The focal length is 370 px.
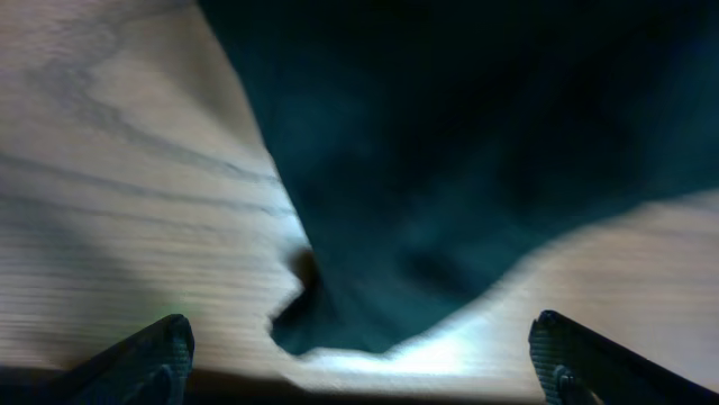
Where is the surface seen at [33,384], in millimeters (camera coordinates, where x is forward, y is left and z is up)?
(211, 192, -105)

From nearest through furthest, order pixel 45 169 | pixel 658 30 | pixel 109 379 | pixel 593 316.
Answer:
pixel 109 379 < pixel 658 30 < pixel 45 169 < pixel 593 316

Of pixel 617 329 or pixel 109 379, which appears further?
pixel 617 329

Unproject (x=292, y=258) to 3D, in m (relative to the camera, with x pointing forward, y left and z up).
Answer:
(0.159, 0.030, -0.024)

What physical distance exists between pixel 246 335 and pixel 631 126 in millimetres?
186

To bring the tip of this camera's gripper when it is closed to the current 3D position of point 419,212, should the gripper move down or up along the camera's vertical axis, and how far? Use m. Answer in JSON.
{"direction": "up", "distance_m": 0.031}

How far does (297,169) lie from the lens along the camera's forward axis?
12.3cm

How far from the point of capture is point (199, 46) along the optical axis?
0.119m

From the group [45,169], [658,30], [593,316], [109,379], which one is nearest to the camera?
[109,379]

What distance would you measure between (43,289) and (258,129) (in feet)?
0.487

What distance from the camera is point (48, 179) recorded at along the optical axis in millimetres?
146

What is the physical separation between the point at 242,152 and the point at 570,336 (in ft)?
0.384

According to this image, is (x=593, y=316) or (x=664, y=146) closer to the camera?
(x=664, y=146)

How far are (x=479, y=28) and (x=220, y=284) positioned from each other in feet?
0.483

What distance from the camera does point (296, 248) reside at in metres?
0.156

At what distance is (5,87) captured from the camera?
0.129 m

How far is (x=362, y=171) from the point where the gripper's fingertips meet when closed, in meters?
0.051

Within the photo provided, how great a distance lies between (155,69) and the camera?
0.123 metres

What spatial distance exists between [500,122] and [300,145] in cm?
6.6

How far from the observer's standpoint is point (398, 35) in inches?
4.39

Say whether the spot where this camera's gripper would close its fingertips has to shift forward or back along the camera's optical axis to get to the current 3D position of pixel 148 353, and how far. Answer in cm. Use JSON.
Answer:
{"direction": "back", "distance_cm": 1.9}

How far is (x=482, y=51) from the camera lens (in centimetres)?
11.2

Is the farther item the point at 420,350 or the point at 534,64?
the point at 420,350

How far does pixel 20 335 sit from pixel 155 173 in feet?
0.455

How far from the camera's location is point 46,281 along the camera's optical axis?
6.80 inches

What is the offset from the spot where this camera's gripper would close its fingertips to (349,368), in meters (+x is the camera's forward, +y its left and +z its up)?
(0.096, 0.006, -0.053)

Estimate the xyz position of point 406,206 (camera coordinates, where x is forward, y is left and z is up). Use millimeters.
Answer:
(121, -14, -1)
